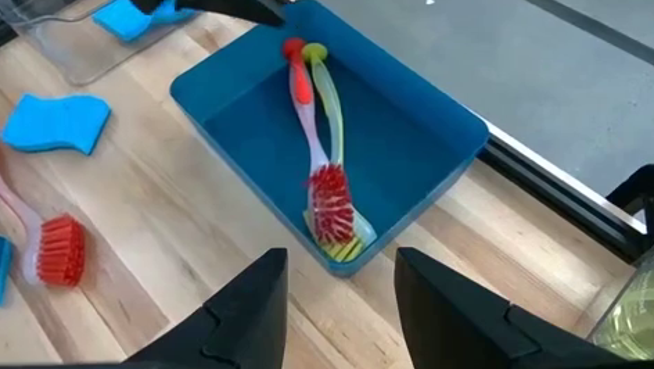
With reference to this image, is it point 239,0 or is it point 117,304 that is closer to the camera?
point 239,0

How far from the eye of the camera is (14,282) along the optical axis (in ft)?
1.34

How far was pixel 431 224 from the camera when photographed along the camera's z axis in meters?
0.42

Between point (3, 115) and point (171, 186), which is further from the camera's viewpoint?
point (3, 115)

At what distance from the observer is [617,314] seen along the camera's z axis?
34.1 centimetres

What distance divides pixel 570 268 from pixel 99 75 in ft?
1.79

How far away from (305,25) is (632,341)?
1.366 feet

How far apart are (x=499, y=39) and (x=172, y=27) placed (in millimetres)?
1464

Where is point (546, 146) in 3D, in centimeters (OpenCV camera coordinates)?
(70.2, -12.2, 146.9)

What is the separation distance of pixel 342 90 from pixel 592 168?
1.23 m

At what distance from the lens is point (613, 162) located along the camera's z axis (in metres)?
1.43

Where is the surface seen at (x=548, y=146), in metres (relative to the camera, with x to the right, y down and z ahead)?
(0.706, -0.122, 1.469)

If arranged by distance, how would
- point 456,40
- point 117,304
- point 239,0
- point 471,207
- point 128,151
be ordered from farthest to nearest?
point 456,40
point 128,151
point 471,207
point 117,304
point 239,0

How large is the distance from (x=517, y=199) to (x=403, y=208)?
109 mm

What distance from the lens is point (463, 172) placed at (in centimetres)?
43.1

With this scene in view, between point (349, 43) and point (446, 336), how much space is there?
0.43 meters

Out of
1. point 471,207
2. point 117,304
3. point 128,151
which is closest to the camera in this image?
point 117,304

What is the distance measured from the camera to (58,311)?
0.39 m

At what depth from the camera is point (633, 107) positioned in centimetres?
153.0

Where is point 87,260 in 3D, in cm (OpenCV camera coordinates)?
(-22.9, 7.2, 41.7)

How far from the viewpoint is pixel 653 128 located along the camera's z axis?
1.49m

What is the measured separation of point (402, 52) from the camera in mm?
1705

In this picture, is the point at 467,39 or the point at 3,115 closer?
the point at 3,115
